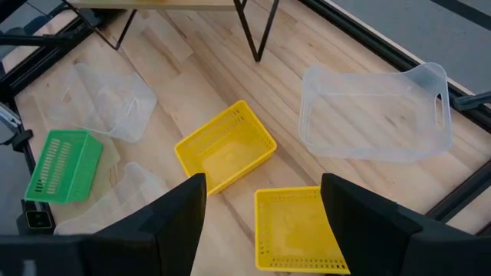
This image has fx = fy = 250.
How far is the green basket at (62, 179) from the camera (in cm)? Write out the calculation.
Physical size ≈ 12.4 cm
Edge pixels: (39, 159), (93, 176)
Size in pixels = √((93 - 39)² + (176 - 159)²) = 57 px
Depth = focal length × physical size / size in pixels = 250 × 12.4 / 57 = 54.4 cm
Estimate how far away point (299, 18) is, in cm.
53.8
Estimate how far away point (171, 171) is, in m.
0.496
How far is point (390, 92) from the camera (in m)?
0.434
